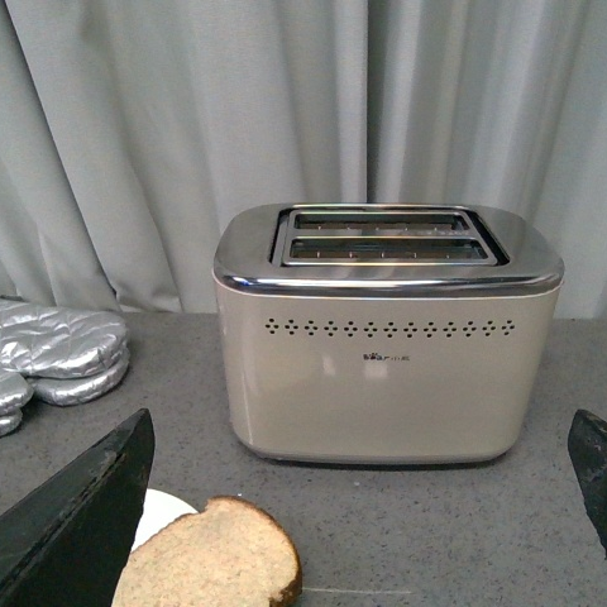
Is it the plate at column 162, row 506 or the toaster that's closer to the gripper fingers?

The toaster.

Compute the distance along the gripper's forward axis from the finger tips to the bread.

12.5 centimetres.

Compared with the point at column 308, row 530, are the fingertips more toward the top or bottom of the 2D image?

Top.

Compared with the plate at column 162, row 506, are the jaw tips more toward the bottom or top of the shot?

Top.

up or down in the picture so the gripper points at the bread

Down.

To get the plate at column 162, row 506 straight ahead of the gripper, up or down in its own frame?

Down.

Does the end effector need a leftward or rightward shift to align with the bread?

Left.

